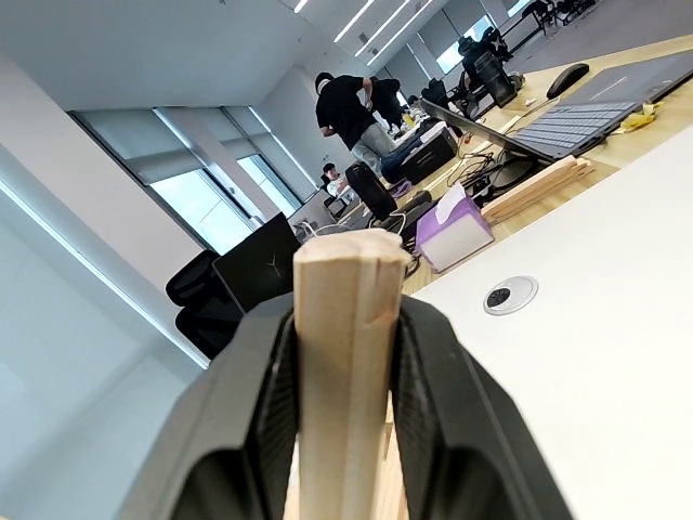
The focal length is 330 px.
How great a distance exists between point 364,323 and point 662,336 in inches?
9.77

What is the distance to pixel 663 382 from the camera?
0.636 feet

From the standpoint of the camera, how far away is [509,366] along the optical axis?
0.281 m

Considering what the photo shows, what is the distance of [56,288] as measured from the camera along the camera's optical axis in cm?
164.5

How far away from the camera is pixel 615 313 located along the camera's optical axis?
0.821 ft

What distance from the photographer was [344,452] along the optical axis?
88mm

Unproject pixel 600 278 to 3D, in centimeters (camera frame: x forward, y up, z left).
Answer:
(28.4, 0.1, -21.9)

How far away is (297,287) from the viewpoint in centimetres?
7.5

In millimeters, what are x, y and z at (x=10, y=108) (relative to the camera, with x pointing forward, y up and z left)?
(1582, 847, 1661)

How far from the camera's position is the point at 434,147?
117.4 cm

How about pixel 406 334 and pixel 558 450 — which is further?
pixel 558 450

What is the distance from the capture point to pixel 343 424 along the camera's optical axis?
3.33 inches

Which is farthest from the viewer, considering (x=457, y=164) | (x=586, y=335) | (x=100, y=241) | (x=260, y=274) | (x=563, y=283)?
(x=100, y=241)

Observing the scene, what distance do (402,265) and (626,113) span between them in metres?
0.604

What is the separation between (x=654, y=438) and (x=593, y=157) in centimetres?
42.4

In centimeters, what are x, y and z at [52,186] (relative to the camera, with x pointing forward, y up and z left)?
(155.7, 44.4, 139.6)

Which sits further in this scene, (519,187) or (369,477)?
(519,187)

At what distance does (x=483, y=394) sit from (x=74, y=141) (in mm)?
2398

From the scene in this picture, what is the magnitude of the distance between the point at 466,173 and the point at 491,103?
26.21 inches

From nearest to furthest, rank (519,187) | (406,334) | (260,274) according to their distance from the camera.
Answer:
(406,334), (519,187), (260,274)

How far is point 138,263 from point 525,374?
1.871m

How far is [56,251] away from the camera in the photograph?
1.688 m

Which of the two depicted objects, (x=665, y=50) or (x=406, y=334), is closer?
(x=406, y=334)
